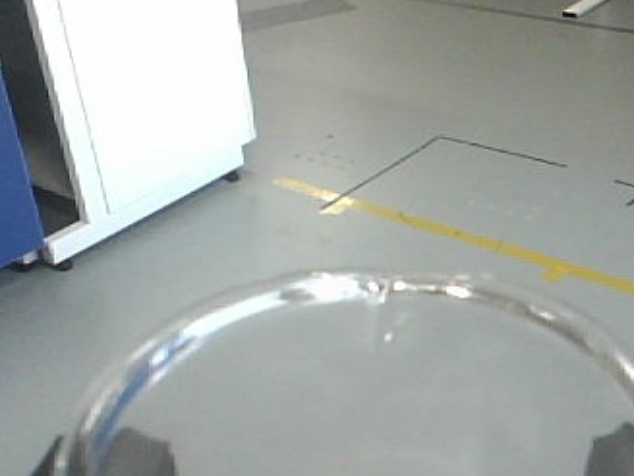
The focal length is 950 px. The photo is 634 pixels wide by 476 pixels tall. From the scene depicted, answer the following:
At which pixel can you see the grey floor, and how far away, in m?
[540, 148], 2.679 m

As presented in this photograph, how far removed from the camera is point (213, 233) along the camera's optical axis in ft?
7.906

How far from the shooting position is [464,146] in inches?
107.73

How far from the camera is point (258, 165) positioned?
8.999ft

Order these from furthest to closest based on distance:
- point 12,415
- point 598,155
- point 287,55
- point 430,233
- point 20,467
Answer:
point 287,55 > point 598,155 > point 430,233 > point 12,415 > point 20,467

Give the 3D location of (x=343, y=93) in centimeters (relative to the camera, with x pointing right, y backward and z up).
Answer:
(8.8, -318.4, 47.9)

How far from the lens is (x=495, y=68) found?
10.701 ft

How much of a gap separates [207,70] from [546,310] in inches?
95.23

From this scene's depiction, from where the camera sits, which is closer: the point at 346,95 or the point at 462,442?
the point at 462,442

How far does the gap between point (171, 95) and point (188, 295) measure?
21.45 inches

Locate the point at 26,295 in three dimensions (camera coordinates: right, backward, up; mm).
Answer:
(-658, -2233, -131)

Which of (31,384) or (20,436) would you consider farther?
(31,384)

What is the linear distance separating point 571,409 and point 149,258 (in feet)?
7.430

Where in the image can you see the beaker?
[375, 289]

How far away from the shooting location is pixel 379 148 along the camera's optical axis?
109.23 inches

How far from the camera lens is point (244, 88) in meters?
2.586

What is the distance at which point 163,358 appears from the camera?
4.05 inches

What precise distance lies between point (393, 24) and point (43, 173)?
1.879 metres

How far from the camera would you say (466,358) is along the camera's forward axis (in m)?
0.114
